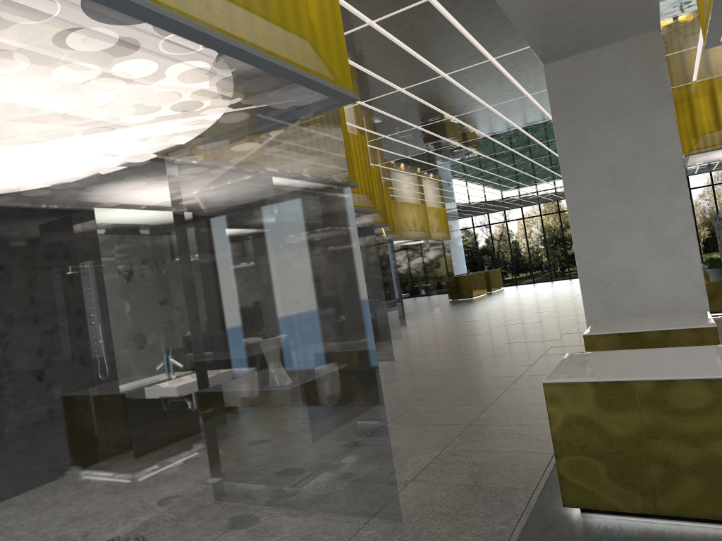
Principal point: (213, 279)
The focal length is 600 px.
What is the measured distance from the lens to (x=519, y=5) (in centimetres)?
764

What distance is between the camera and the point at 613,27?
349 inches

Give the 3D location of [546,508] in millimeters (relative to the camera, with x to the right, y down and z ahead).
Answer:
(2889, 2006, 5261)

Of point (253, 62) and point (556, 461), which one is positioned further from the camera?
point (556, 461)

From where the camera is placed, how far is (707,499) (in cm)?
444

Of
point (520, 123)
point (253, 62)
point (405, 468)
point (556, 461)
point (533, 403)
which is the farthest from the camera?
point (520, 123)

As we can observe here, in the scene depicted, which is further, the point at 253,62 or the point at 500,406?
the point at 500,406

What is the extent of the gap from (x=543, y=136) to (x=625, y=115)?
10.7 meters

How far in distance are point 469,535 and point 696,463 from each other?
1730 millimetres

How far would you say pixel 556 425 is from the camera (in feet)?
16.4

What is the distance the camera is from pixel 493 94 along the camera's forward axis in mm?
13545

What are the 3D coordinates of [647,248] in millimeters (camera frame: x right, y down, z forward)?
(6820, -494, 9479)

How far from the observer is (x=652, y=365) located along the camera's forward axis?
5.02 meters

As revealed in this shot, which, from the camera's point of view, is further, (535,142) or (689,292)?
(535,142)

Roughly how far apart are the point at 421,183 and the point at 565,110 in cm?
1608

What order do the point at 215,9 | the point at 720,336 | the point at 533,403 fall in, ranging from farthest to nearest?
the point at 720,336 → the point at 533,403 → the point at 215,9

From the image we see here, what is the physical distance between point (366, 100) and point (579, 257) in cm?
514

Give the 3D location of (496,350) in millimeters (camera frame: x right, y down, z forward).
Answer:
(6928, 1747, 14838)

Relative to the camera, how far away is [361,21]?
8.69m

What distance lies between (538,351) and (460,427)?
686 centimetres

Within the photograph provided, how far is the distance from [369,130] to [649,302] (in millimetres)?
7748

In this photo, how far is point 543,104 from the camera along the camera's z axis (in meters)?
15.1

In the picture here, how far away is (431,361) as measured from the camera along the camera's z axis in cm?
1462
